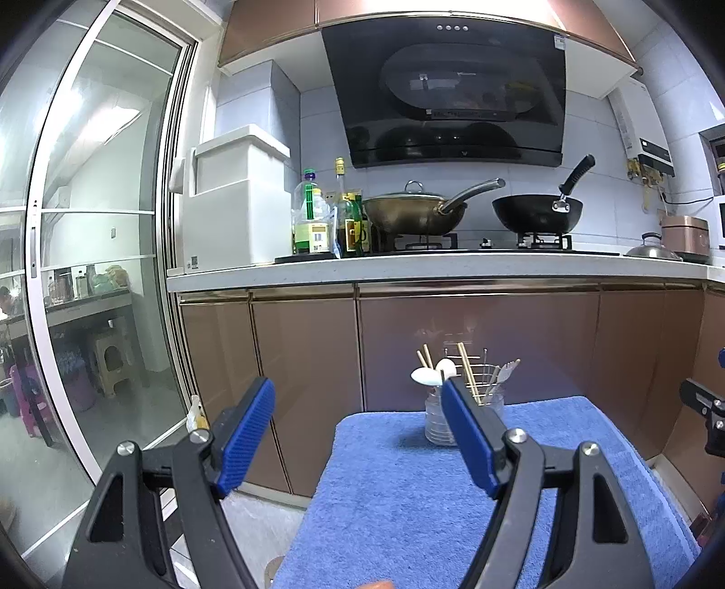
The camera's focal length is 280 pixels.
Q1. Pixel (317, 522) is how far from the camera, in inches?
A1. 11.9 in

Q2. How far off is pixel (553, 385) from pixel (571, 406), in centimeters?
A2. 7.3 cm

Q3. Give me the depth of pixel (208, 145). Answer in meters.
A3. 0.582 m

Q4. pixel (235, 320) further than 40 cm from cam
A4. yes

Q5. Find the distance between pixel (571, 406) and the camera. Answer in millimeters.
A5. 469 mm

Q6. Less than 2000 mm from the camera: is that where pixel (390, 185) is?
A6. yes

